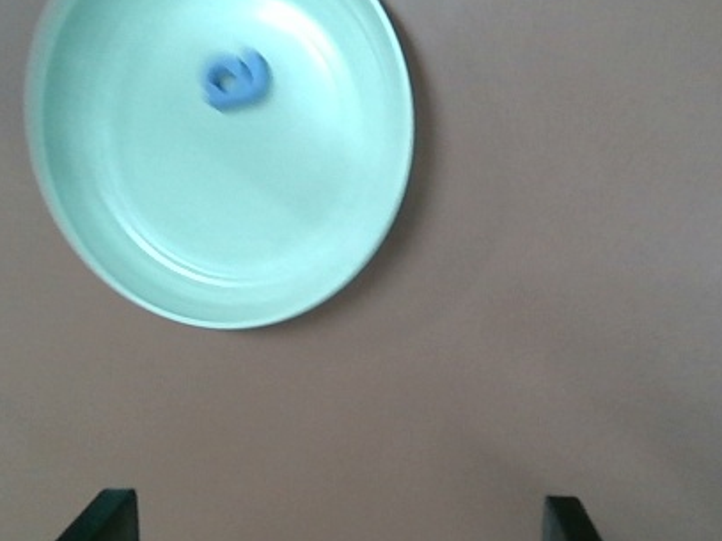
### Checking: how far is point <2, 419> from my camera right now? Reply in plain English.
From the viewpoint of this photo, point <2, 419> is 43.1cm away.

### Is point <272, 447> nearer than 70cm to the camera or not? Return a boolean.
True

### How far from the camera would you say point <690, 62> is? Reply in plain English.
Measured from the camera, point <690, 62> is 30.0cm away.

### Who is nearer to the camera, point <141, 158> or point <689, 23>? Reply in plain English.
Comparing point <141, 158> and point <689, 23>, the smaller distance from the camera belongs to point <689, 23>.

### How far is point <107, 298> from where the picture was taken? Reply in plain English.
In this image, the depth of point <107, 298> is roughly 39.7cm.

